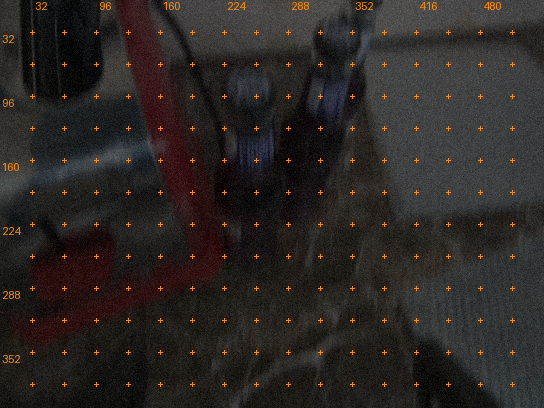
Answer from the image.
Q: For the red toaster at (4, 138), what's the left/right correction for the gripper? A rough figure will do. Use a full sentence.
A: The lateral shift required before the jaws line up with the red toaster at (4, 138) is 14 cm left.
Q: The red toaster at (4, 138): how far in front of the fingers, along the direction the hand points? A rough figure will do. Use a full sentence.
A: Along where the gripper points, the separation between its tips and the red toaster at (4, 138) is 9 cm.
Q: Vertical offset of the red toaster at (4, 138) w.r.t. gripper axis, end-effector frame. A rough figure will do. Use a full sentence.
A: In the tool frame, the up-or-down offset from the tool line to the red toaster at (4, 138) is 3 cm up.
